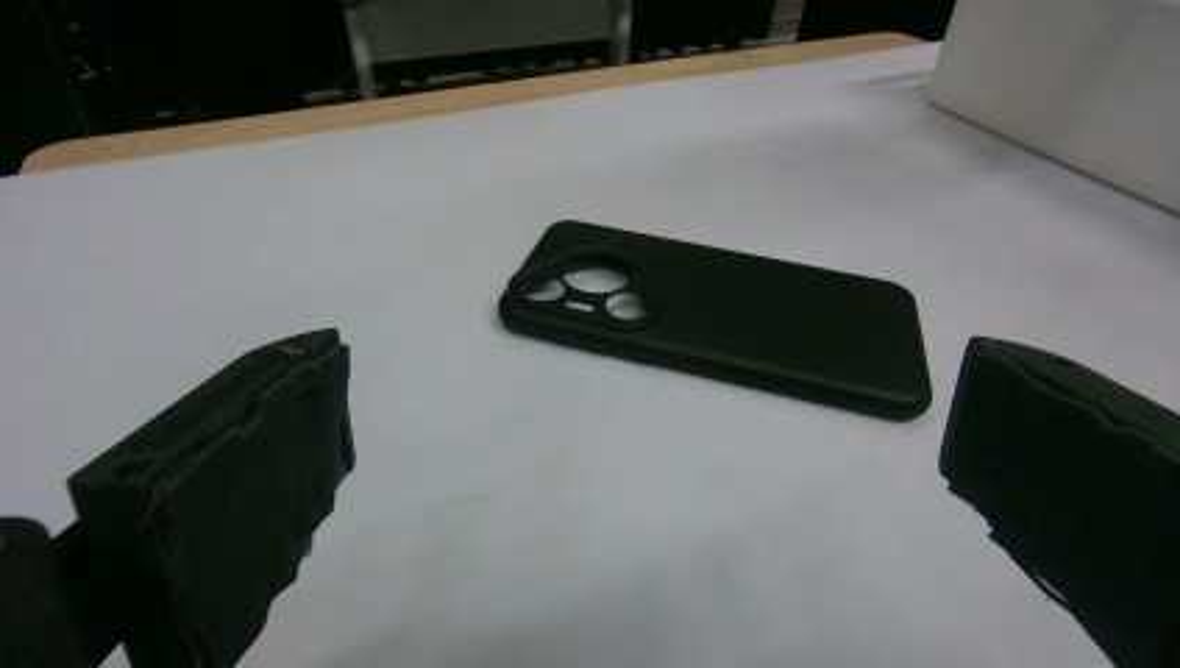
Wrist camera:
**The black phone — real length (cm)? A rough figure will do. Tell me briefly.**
Around 16 centimetres, longest side.

